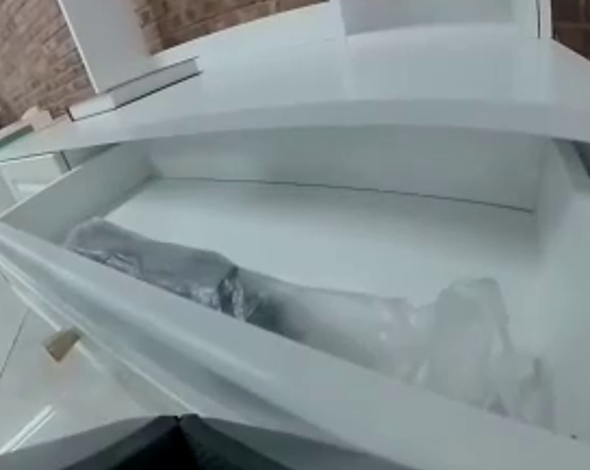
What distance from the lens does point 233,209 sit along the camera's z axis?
38.3 centimetres

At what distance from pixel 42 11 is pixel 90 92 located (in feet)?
1.523

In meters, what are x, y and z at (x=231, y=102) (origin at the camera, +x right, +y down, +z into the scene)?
(-0.048, -0.110, 0.262)

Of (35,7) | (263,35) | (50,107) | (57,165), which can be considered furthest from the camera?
(50,107)

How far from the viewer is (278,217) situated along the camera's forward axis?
343mm

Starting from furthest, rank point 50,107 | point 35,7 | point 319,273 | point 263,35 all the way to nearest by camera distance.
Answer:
1. point 50,107
2. point 35,7
3. point 263,35
4. point 319,273

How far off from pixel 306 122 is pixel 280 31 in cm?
65.7

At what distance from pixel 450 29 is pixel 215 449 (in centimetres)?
54.3

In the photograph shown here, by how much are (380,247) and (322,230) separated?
0.058 meters

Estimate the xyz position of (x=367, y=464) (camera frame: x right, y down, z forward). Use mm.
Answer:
(21, 54, 72)

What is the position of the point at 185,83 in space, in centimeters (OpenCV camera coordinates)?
(-18.2, -27.9, 54.6)

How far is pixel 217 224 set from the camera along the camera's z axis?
354mm

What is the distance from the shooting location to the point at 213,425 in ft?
0.286

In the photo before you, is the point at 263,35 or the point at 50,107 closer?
the point at 263,35

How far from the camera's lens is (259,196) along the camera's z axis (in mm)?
401

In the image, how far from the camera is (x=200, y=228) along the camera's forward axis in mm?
355

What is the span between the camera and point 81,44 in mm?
712

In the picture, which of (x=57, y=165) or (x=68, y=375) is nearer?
(x=57, y=165)

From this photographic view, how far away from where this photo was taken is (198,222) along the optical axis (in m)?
0.369

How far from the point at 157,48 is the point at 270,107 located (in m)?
1.037

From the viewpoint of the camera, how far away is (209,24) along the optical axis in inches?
34.37

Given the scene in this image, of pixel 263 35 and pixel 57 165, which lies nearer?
pixel 57 165

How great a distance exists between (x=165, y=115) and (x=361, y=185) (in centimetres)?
21.5
